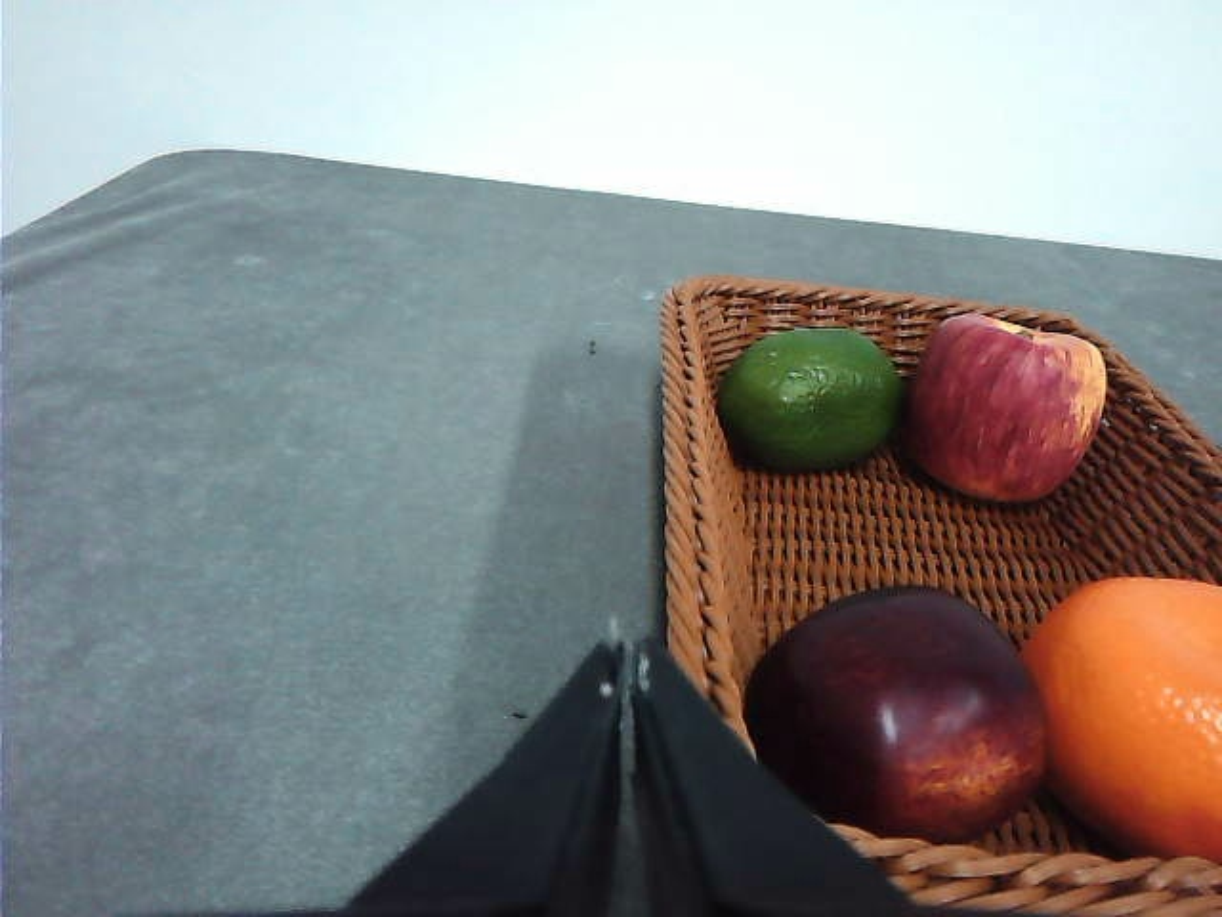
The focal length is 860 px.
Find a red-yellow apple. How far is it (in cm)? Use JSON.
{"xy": [1007, 396], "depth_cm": 32.3}
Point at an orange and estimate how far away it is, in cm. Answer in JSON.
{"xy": [1121, 660], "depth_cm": 21.2}
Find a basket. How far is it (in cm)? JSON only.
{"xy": [766, 545], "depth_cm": 32.1}
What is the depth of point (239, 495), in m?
0.333
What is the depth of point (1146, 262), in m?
0.710
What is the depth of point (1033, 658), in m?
0.230
